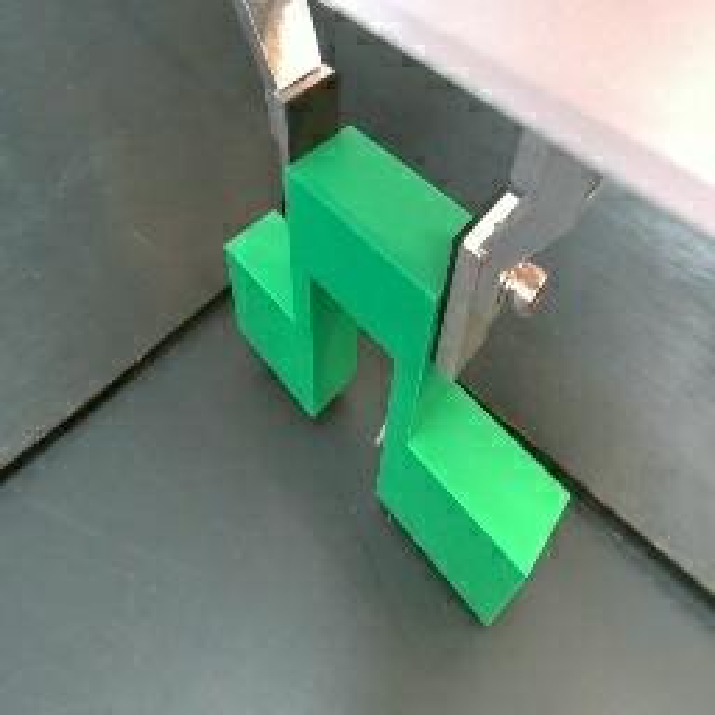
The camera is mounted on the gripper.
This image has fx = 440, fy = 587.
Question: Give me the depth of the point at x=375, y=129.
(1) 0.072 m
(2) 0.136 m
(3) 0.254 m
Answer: (3) 0.254 m

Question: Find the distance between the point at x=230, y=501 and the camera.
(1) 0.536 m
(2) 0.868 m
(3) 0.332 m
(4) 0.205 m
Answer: (4) 0.205 m

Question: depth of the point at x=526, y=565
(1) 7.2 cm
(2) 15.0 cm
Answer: (2) 15.0 cm

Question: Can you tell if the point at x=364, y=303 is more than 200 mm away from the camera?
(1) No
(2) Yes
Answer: (1) No

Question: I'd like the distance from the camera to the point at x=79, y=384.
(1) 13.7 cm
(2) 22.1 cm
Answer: (2) 22.1 cm

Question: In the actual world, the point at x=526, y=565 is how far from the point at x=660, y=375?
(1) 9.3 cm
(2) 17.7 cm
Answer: (1) 9.3 cm

